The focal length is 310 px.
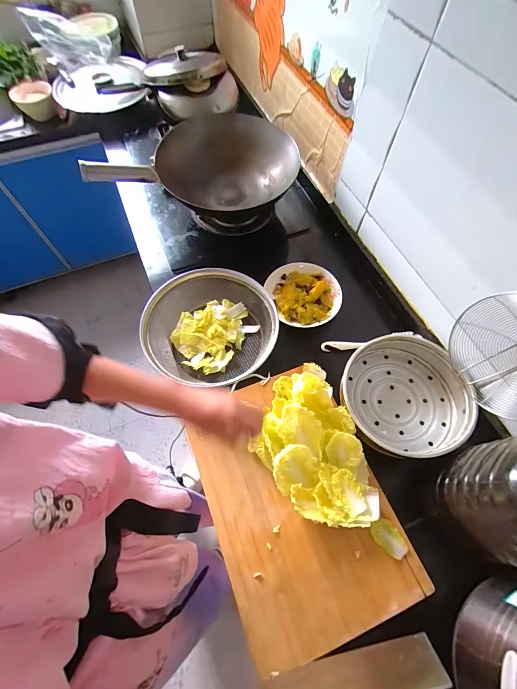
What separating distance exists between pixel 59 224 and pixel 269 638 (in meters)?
1.53

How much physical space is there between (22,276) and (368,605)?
171.0cm

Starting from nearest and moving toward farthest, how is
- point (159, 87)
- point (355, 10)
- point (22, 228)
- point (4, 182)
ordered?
point (355, 10), point (159, 87), point (4, 182), point (22, 228)

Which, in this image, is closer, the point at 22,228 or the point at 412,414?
the point at 412,414

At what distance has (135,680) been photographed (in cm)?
33.7

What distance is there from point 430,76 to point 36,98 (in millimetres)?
1161

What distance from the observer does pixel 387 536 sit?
1.701ft

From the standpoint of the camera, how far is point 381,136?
58.9cm

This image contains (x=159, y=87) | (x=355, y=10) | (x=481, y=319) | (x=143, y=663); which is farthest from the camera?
(x=159, y=87)

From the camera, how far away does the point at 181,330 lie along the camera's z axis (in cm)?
69.2

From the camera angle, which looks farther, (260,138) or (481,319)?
(260,138)

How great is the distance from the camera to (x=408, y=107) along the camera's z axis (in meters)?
0.51

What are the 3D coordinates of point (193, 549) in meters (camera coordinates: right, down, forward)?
(-0.096, 0.304, 0.460)

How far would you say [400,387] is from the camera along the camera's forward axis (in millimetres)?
661

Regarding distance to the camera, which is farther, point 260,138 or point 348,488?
point 260,138

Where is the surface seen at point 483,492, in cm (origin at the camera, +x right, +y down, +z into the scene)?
(30.3, 20.0, 41.9)

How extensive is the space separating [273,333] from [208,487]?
12.30 inches

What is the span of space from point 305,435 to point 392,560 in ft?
0.79

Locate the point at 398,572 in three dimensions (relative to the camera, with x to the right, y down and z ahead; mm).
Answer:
(227, 371, 503)

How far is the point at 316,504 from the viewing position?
0.52 m

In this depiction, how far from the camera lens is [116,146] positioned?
1014 mm

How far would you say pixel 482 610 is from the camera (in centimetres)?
45.6
